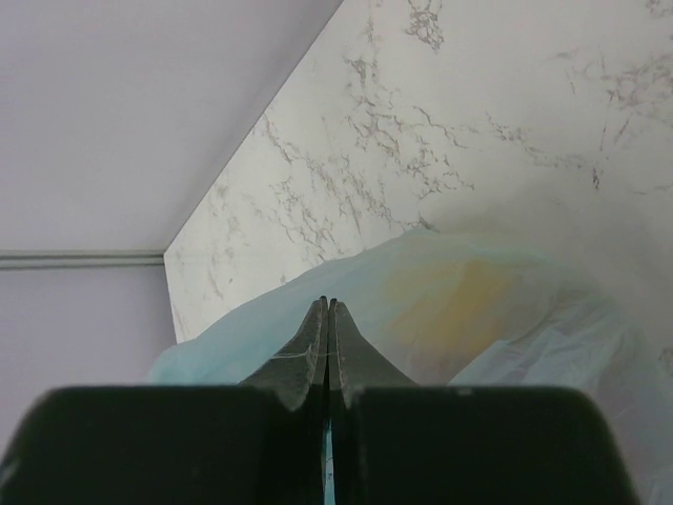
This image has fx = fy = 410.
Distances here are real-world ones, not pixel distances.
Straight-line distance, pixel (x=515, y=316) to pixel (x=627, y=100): 145 millimeters.
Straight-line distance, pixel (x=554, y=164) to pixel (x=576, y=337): 112 millimeters.
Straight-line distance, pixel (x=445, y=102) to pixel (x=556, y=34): 90 millimeters.
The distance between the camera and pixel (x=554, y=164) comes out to 270 millimeters.
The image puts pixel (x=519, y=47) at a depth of 287 millimeters.
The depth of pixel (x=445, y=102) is 335 millimeters.
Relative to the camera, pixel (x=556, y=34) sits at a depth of 267 millimeters.
